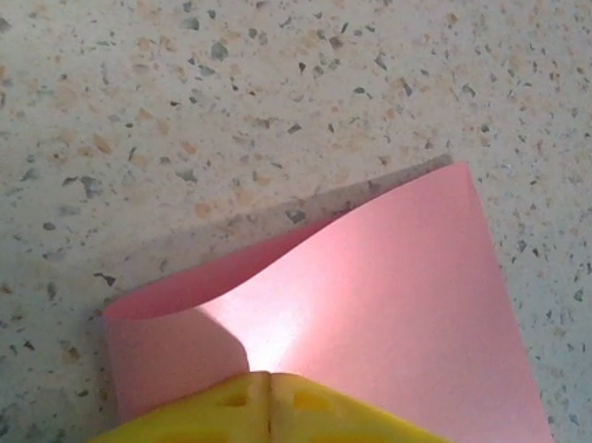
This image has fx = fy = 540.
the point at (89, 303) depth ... 8.3 centimeters
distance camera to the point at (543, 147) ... 15.3 centimeters
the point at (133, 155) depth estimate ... 9.0 centimeters
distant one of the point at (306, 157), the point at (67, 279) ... the point at (306, 157)
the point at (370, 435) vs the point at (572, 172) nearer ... the point at (370, 435)
